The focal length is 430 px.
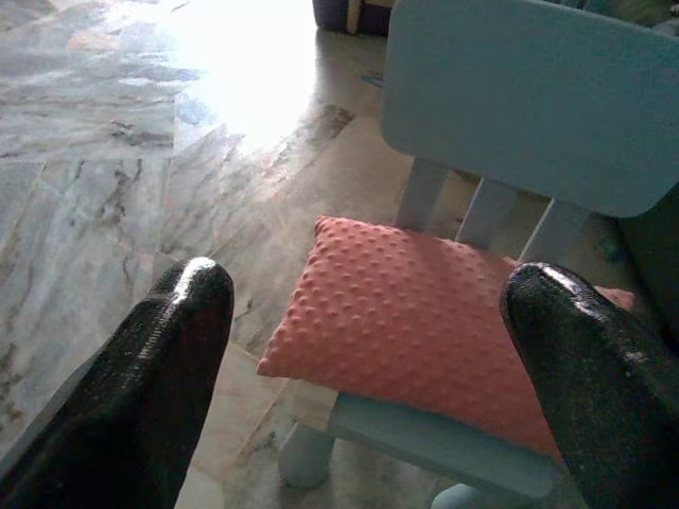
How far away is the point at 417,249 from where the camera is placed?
56.8 centimetres

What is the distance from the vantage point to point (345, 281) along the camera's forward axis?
53.2 cm

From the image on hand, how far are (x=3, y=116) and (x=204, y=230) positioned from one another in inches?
29.47

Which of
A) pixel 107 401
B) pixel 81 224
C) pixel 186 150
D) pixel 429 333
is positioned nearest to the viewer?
pixel 107 401

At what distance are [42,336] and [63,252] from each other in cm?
21.0

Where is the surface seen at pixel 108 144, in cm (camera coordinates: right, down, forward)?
(-65.8, -30.9, 120.5)

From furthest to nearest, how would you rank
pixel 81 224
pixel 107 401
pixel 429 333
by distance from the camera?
pixel 81 224, pixel 429 333, pixel 107 401

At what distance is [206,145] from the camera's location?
1.247 metres

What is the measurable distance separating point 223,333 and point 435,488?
770 millimetres

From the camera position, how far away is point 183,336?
0.243 ft

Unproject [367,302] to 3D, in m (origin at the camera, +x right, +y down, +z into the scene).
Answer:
(0.030, 0.058, 0.512)

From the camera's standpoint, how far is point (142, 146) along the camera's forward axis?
1214mm

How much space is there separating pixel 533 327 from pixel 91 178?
1.255 meters

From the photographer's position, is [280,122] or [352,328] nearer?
[352,328]

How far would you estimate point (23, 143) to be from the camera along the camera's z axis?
117.1cm

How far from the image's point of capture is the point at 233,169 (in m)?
1.194

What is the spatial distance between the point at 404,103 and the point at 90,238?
0.826 m

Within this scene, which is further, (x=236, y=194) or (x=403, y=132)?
(x=236, y=194)

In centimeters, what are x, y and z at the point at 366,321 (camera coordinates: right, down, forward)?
(2.8, 7.8, 49.8)

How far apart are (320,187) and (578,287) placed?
1.125m

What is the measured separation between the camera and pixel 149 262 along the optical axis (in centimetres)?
96.9

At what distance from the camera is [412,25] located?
471 mm
